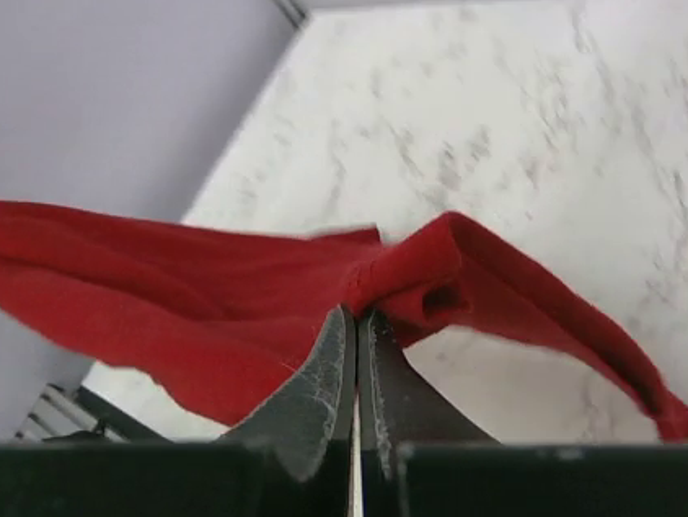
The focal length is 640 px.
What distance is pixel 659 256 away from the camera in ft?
1.859

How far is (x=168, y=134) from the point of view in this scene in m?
0.997

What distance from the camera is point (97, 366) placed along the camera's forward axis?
2.979 ft

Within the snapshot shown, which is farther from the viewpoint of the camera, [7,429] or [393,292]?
[7,429]

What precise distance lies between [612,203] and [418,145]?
262 mm

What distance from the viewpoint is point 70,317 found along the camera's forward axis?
1.215 ft

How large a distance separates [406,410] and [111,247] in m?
0.319

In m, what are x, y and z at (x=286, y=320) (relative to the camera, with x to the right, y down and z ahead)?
(-0.031, 0.033, 0.342)

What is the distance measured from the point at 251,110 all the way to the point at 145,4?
22.0 cm

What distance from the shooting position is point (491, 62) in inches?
31.61

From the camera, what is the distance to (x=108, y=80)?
90.5 centimetres

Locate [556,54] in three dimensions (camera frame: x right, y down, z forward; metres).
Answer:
(0.257, -0.247, 0.753)

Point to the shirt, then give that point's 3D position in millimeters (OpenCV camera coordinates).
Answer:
[175,292], at (-95, 19, 365)

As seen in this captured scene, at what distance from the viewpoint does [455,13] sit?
0.890 metres

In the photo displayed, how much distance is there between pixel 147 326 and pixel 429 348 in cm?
34.6

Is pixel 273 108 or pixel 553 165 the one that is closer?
pixel 553 165

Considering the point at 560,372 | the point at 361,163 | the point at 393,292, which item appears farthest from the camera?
the point at 361,163

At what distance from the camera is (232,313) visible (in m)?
0.361
